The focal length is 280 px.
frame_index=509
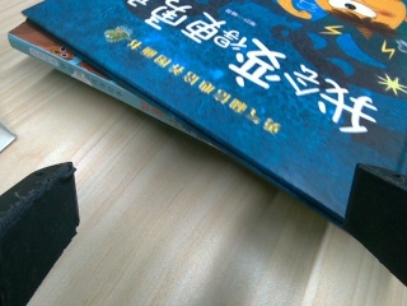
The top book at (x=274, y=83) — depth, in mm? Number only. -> 154
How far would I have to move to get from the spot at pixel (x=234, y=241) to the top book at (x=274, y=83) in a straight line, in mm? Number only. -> 88
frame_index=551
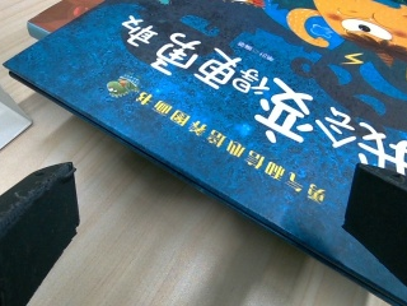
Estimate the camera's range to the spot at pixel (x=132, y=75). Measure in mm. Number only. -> 124
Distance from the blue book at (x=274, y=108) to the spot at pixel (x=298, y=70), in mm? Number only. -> 42
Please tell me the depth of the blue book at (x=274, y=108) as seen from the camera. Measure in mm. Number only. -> 129
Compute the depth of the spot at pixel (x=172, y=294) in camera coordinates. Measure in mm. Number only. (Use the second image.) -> 126
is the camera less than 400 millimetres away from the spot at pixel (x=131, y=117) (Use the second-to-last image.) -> Yes
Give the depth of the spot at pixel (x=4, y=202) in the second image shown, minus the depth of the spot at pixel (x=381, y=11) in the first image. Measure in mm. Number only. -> -161
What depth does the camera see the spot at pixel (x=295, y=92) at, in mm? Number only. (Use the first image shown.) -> 153
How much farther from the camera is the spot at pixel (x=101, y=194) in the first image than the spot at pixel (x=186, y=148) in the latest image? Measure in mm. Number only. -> 41
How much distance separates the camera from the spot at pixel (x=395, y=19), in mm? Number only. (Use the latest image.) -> 212
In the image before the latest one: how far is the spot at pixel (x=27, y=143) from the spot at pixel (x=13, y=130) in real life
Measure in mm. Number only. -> 13
